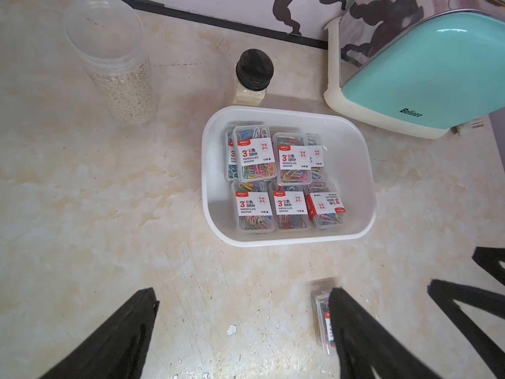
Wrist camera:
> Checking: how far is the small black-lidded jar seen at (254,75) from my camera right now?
I'd estimate 23.5 cm.
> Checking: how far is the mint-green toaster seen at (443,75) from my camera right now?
I'd estimate 28.6 cm.
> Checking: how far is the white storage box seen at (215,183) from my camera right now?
I'd estimate 30.1 cm.
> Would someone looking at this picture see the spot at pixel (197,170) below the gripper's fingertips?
No.
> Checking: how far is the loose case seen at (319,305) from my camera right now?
I'd estimate 29.2 cm.
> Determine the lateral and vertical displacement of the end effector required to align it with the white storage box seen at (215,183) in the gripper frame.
The sideways and vertical offset from the gripper's axis to the white storage box seen at (215,183) is 3.1 cm left and 4.8 cm down.
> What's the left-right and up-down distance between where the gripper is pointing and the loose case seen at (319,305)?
Move 11.3 cm right and 18.5 cm down to align with the loose case seen at (319,305).
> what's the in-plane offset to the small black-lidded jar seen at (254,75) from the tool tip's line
Move 2.0 cm right and 8.2 cm up to align with the small black-lidded jar seen at (254,75).
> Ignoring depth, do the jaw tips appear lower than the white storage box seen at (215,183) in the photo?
Yes.
